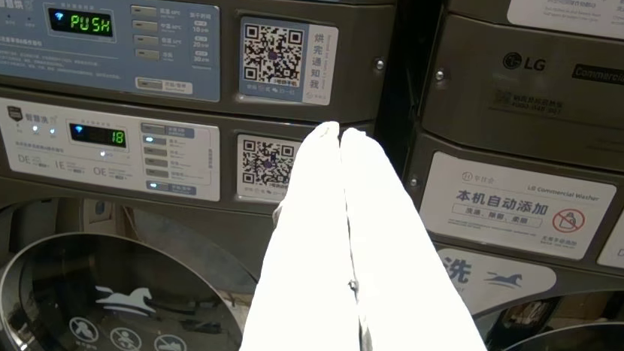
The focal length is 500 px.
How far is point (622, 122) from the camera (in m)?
0.482
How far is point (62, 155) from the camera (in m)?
0.611
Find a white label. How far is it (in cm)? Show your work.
Position in the image: (516, 209)
Edge pixels: (424, 190), (599, 224)
Apparent size = √((599 - 424)² + (224 - 190)²) = 178 px
True size ≈ 19.2 cm
Distance from the camera = focal length · true size / apparent size = 500 · 19.2 / 178 = 53.9 cm
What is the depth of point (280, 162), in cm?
58.5
